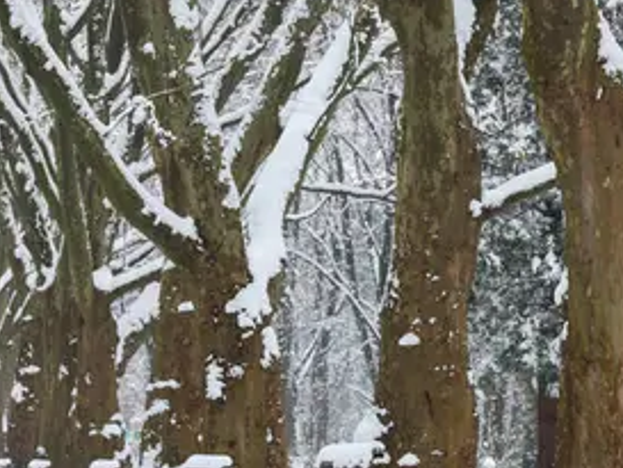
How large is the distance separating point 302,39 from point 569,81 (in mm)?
6011

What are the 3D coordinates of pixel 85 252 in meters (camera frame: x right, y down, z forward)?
(-3.17, 0.27, 17.57)

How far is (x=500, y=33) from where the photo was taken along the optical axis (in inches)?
861

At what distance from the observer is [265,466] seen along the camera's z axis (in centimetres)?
1246

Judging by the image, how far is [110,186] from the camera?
11.8 metres

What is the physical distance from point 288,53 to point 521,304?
28.1 ft

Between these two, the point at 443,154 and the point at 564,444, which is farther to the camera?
the point at 443,154

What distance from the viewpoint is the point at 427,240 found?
10.6 m

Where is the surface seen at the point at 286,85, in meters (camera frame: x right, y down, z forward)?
(-0.29, -1.74, 14.60)

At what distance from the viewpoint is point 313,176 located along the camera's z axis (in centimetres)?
3238

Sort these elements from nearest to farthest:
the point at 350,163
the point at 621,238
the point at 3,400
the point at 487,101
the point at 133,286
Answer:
the point at 621,238
the point at 133,286
the point at 487,101
the point at 3,400
the point at 350,163

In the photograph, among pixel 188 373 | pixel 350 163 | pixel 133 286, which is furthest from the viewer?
pixel 350 163

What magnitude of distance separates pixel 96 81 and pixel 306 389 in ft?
105

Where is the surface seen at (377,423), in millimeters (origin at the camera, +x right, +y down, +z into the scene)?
(582, 1671, 10734)

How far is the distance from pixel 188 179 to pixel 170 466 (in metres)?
3.78

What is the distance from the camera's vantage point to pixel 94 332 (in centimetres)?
1813

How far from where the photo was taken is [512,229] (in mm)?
21308

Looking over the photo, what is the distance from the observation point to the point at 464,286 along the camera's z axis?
10730 millimetres

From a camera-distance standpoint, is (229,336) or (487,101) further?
(487,101)

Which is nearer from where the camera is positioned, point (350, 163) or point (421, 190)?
point (421, 190)

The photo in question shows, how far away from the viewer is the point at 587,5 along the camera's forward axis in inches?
342

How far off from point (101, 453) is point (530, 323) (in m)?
7.51

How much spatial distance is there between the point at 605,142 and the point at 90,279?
1064 cm
